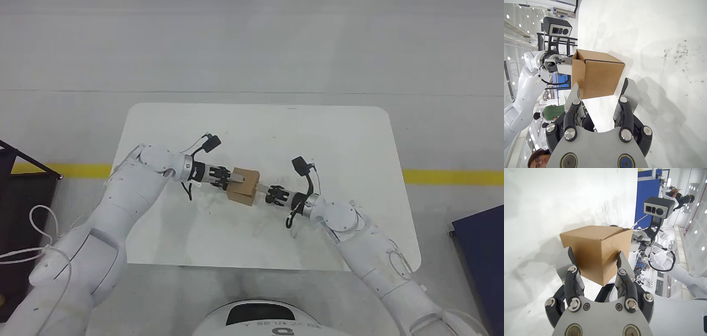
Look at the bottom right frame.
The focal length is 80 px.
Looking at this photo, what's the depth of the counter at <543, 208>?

I'd say 9.3 centimeters.

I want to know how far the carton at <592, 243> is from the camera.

9.6 centimeters, roughly.

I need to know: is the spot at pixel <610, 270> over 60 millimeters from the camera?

Yes

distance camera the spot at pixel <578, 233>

Somewhere near 11.6 centimeters.

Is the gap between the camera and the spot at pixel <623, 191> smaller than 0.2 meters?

No

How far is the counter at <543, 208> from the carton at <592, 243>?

7.8 centimeters

